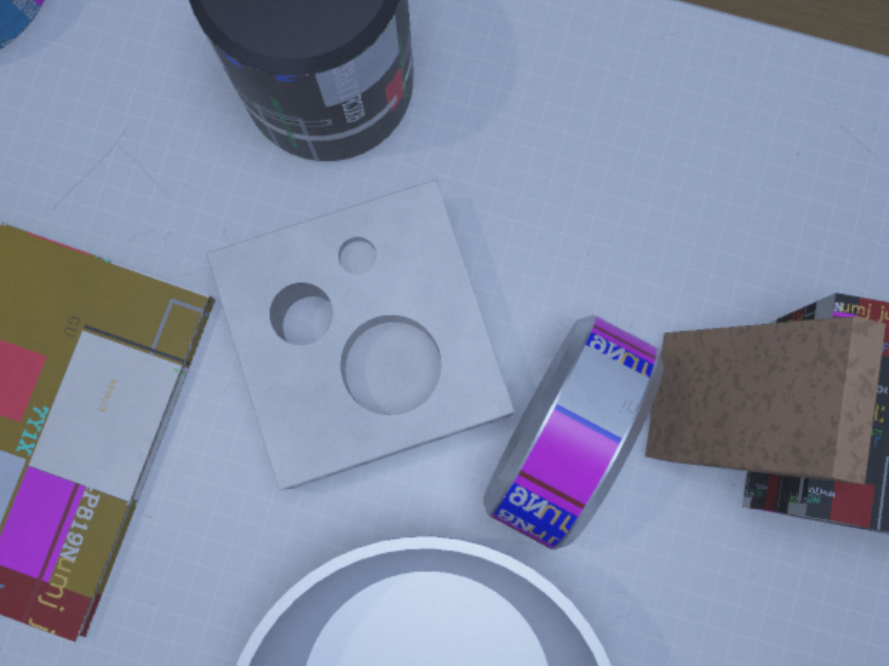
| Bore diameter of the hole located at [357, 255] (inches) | 0.6 |
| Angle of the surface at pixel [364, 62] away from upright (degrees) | 0 |
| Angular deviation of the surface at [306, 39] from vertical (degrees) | 90 |
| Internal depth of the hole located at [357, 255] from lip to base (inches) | 0.3 |
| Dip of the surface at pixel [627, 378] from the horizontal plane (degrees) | 32 |
